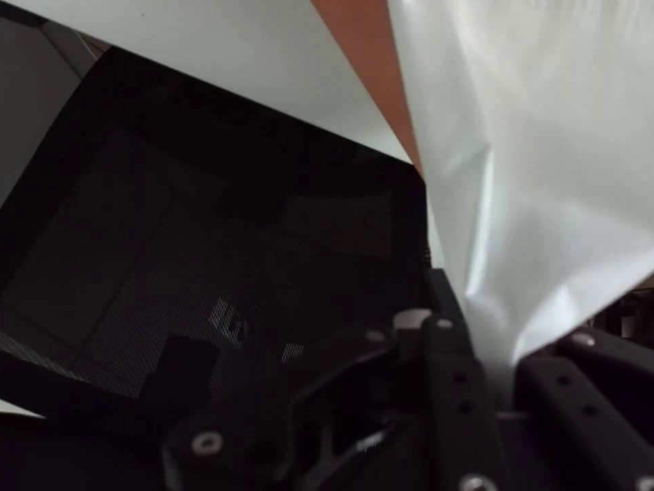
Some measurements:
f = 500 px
point (265, 281) distance from lens:
59.3 cm.
estimated depth of the box located at (374, 67):
24.3 cm.
distant one of point (127, 460), point (118, 234):
Point (118, 234).
point (84, 168) range from camera:
60.1 cm.
point (219, 378) depth (from camera):
54.9 cm.
depth to point (304, 302):
58.1 cm.
point (276, 139) range from camera:
62.4 cm.
